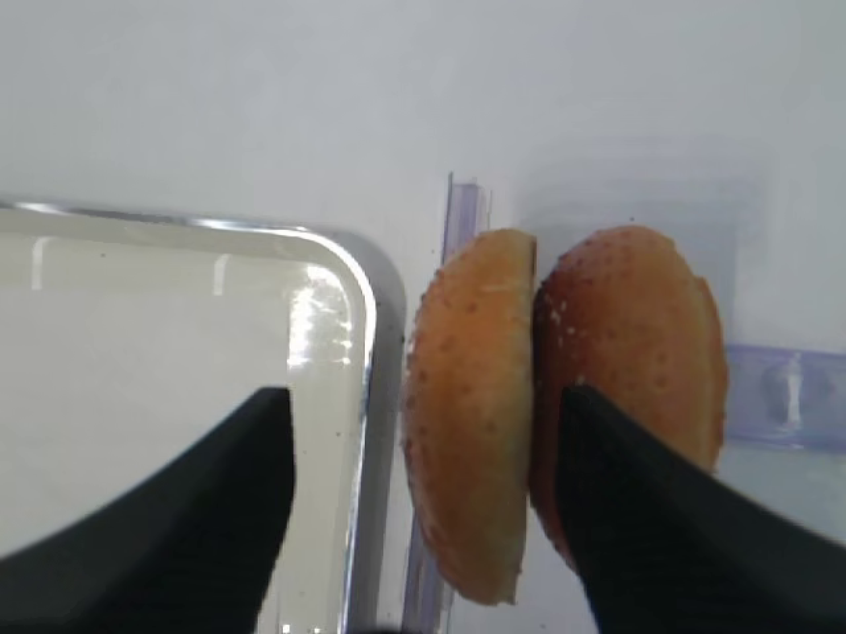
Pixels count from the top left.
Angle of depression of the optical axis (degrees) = 84
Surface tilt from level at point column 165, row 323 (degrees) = 2
